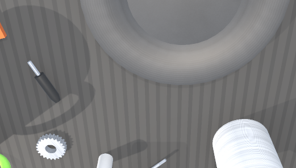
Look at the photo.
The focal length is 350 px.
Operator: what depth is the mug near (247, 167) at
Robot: The depth is 34.7 cm.
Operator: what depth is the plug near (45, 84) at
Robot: The depth is 37.8 cm.
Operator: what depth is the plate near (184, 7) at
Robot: The depth is 33.6 cm.
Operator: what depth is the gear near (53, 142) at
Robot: The depth is 42.2 cm.
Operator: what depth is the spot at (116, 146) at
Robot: The depth is 43.5 cm.
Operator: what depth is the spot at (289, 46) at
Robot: The depth is 36.0 cm.
